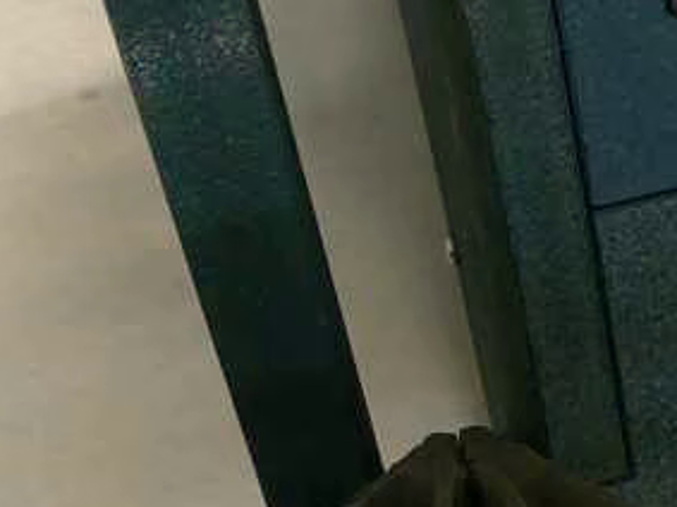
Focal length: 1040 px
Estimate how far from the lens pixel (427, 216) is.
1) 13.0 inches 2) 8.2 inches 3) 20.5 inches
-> 2)
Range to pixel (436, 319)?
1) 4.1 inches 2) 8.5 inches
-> 2)
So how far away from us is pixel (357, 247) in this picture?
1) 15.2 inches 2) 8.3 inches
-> 2)
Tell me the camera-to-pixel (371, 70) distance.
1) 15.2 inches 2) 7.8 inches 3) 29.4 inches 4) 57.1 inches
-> 2)
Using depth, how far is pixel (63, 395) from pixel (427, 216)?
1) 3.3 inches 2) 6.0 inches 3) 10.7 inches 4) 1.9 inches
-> 1)
